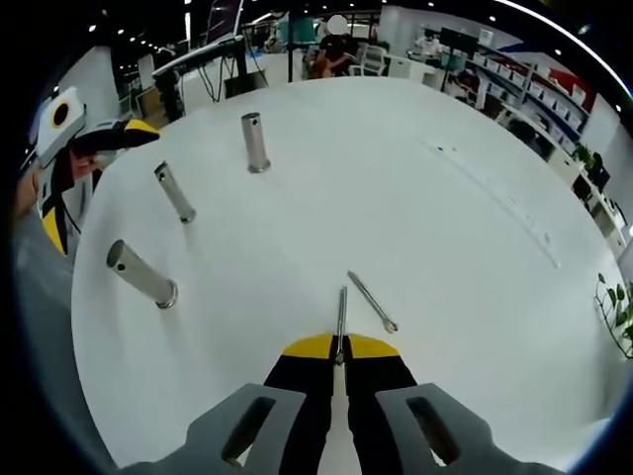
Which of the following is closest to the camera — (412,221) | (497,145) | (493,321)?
(493,321)

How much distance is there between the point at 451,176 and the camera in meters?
0.227

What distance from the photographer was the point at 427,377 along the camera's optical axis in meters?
0.104

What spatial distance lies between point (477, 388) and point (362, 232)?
0.158m

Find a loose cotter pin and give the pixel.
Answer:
(373, 302)

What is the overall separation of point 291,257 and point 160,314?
0.118 meters

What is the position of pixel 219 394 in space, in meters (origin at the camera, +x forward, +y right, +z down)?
(0.091, -0.070, 0.097)

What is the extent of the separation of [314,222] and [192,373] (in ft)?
0.496

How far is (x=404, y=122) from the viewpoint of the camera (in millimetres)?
319

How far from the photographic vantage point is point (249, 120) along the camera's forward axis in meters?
0.161

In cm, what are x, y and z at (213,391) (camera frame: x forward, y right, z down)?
(9.2, -7.5, 9.6)

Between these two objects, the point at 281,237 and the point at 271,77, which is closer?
the point at 281,237

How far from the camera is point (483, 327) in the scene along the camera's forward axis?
0.400 ft

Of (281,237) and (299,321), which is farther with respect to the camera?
(281,237)

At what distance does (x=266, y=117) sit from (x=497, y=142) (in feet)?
1.788

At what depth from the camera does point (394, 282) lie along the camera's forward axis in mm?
144

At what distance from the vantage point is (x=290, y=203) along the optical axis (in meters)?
0.184

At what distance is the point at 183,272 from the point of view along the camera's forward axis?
5.42 inches
